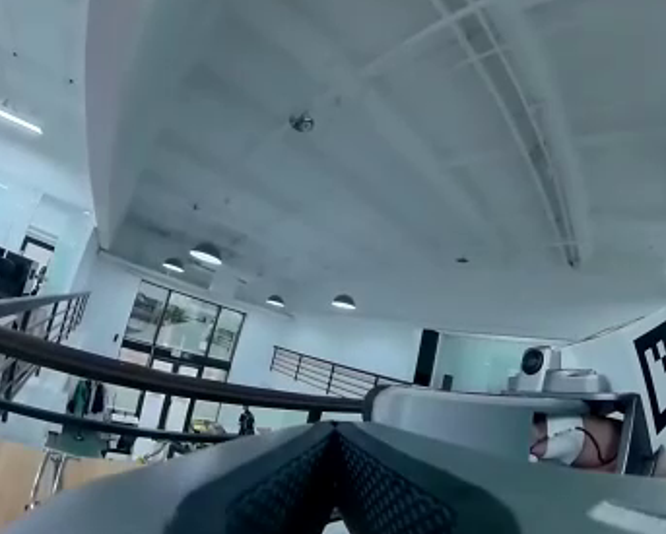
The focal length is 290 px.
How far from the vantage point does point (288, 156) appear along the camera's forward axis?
3.862 m

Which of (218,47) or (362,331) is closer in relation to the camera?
(218,47)

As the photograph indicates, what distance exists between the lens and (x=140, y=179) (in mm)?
5212

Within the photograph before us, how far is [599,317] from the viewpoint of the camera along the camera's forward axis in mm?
3713

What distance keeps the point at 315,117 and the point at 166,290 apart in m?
6.405

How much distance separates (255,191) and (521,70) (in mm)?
4193

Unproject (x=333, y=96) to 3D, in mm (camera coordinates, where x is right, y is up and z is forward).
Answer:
(0, 1725, 2734)

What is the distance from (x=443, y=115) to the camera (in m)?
2.614

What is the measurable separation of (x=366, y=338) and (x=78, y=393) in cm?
699.5

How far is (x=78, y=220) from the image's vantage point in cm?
399.1

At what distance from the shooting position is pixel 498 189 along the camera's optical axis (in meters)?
3.393

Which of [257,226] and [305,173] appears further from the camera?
[257,226]

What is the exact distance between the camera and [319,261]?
7437 millimetres

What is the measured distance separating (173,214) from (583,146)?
24.364 ft

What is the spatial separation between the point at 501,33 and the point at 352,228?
4.157 metres

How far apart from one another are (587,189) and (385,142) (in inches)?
94.86

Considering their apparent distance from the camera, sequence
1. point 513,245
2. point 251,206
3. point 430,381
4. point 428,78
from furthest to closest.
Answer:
1. point 430,381
2. point 251,206
3. point 513,245
4. point 428,78

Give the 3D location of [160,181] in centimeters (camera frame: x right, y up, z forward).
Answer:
(-338.4, 170.7, 519.0)

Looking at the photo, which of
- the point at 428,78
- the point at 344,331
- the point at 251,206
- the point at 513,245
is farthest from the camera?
the point at 344,331

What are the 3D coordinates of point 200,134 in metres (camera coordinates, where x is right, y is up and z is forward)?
(-1.835, 1.860, 3.726)

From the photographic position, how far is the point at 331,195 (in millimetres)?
4573

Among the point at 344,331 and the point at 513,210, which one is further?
the point at 344,331

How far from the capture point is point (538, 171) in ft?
8.562
